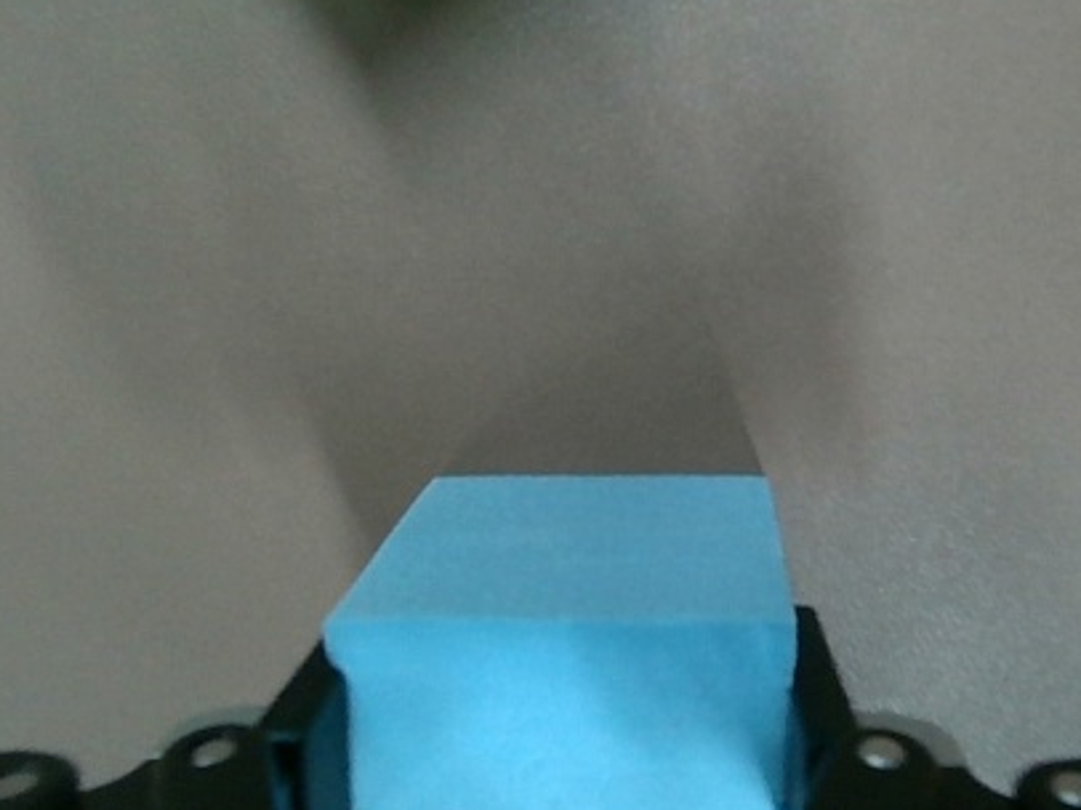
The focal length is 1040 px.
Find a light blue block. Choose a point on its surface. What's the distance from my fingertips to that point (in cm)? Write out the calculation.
Where the fingertips would meet: at (577, 692), depth: about 16.4 cm
Light blue block: at (560, 648), depth: about 13.0 cm
Ahead = object depth - fingertip depth = 13.0 - 16.4 = -3.4 cm
Right of the fingertips: about 0.0 cm
Down from the fingertips: about -1.9 cm
Total distance = sqrt(ahead^2 + right^2 + down^2) = sqrt((-3.4)^2 + 0.0^2 + (-1.9)^2) = 3.9 cm
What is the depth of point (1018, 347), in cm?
17.7
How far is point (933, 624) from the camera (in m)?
0.18
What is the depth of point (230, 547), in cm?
19.0
